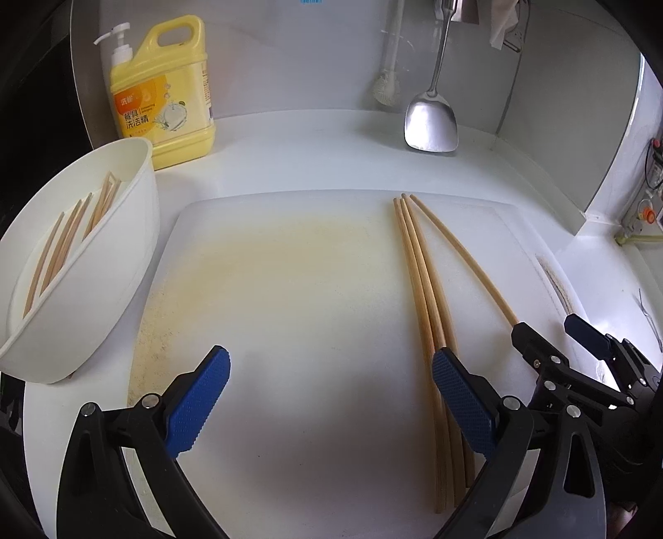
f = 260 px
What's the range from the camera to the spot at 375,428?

4.4 in, roughly.

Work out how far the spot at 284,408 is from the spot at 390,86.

It's about 17.1 in.

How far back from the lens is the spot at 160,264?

6.6 in.

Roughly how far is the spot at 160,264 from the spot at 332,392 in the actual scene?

I get 6.3 in.

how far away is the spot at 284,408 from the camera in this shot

4.6 in.

